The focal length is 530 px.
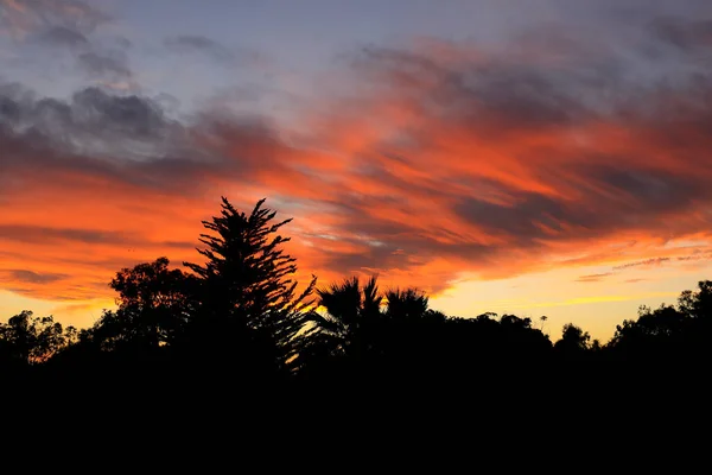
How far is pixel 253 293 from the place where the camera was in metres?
19.3

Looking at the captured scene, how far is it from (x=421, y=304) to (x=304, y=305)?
5.07 metres

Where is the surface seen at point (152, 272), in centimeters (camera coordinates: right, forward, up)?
(-1909, 5003, -328)

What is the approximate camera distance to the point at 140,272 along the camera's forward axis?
50.0 metres

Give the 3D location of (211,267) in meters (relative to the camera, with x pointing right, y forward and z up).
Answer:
(-5.27, 19.50, -1.11)

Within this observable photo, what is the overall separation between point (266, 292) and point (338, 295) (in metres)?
2.77

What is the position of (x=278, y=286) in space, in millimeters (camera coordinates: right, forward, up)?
(-2821, 19359, -1787)

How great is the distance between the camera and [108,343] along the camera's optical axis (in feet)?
168

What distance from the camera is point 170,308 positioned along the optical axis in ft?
67.6

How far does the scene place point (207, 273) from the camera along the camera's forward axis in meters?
19.5

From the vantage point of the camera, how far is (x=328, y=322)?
20.0 m

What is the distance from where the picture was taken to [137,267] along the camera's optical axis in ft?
164

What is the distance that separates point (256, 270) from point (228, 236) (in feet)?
5.56

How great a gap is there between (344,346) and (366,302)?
81.1 inches

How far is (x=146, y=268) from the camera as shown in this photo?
164 ft

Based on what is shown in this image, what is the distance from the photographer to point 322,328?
19938 millimetres
